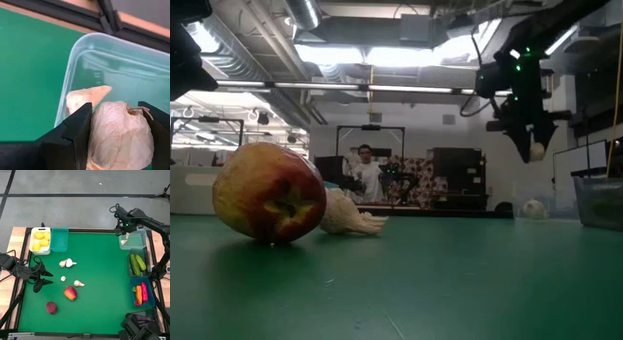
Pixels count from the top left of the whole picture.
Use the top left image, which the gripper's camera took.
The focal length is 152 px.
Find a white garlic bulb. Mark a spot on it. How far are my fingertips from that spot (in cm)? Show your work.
Where the fingertips would meet: at (111, 110), depth: about 10.9 cm
White garlic bulb: at (119, 137), depth: about 7.7 cm
Ahead = object depth - fingertip depth = 7.7 - 10.9 = -3.2 cm
Right of the fingertips: about 0.1 cm
Down from the fingertips: about 0.8 cm
Straight-line distance = sqrt(ahead^2 + right^2 + down^2) = sqrt((-3.2)^2 + 0.1^2 + 0.8^2) = 3.3 cm
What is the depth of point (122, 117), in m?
0.084
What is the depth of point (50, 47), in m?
0.215
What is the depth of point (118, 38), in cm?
21.8
